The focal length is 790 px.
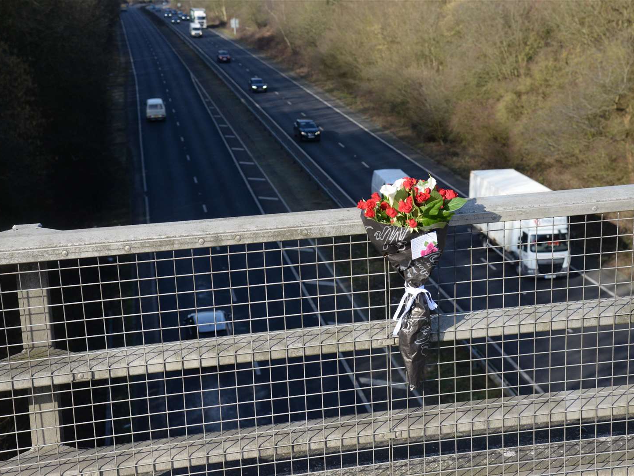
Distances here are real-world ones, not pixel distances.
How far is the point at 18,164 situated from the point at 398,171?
16785 millimetres

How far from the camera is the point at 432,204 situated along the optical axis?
4011 millimetres

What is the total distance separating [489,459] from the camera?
458cm

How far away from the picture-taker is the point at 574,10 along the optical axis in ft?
121

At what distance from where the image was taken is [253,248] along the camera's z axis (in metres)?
24.0

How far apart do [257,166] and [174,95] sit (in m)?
23.2

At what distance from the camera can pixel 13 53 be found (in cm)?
2692

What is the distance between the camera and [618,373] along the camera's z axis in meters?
19.1

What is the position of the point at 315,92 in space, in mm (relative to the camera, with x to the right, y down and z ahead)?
(-119, -11400, 62416)

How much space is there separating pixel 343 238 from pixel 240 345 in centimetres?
2055

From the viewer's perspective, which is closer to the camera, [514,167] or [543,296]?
[543,296]

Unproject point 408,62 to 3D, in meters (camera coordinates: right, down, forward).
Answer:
(5.58, -10.71, 48.42)

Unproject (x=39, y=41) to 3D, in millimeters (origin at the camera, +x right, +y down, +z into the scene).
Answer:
(-10282, -7267, 29591)

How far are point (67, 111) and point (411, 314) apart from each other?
31622 millimetres

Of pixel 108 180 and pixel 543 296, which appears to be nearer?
pixel 543 296

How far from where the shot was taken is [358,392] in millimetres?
18768

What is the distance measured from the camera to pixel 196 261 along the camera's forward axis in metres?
29.3

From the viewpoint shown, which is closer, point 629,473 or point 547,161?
point 629,473

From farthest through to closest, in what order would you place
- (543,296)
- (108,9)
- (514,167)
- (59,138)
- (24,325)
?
(108,9)
(514,167)
(59,138)
(543,296)
(24,325)

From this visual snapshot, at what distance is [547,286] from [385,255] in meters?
22.2

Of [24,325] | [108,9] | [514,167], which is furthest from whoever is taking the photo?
[108,9]

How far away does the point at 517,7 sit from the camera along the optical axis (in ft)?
130

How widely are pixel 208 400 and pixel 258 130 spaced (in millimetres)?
33288
